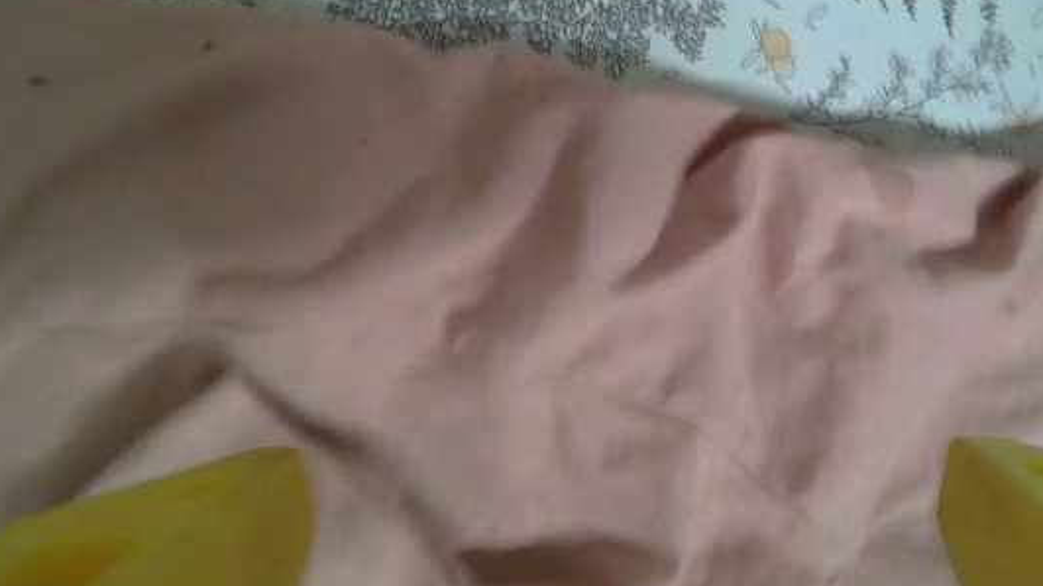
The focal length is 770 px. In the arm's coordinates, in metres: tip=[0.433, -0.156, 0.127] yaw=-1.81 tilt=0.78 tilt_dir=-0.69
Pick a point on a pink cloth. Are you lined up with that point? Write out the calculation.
Pink cloth: pixel (623, 364)
Spot straight below the gripper: (468, 432)
Offset right in the image ≈ 0.036 m
Offset up in the image ≈ 0.015 m
Image right, in the arm's axes = (cos(yaw), sin(yaw)) = (cos(-1.81), sin(-1.81)) = (-0.237, -0.972)
Image up, in the arm's axes = (-sin(yaw), cos(yaw)) = (0.972, -0.237)
Move = offset right · image right + offset up · image up = 0.036 · (-0.237, -0.972) + 0.015 · (0.972, -0.237) = (0.006, -0.039) m
New position = tip + move = (0.433, -0.156) + (0.006, -0.039) = (0.439, -0.195) m
Length of the move = √(0.006² + (-0.039)²) = 0.039 m
Lined up (within 0.02 m)? 0.039 ≥ 0.02, so no
